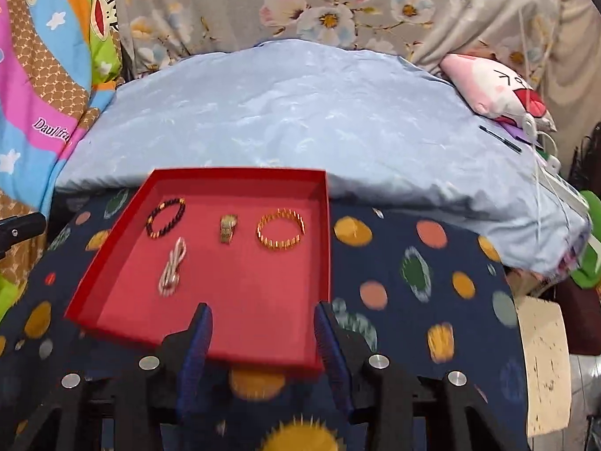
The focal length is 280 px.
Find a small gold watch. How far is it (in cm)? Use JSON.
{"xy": [227, 227], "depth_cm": 32.5}
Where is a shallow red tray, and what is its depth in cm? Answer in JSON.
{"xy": [120, 233], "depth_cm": 30.1}
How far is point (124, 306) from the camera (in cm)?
27.1
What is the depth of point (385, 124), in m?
0.46
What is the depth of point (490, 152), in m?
0.42
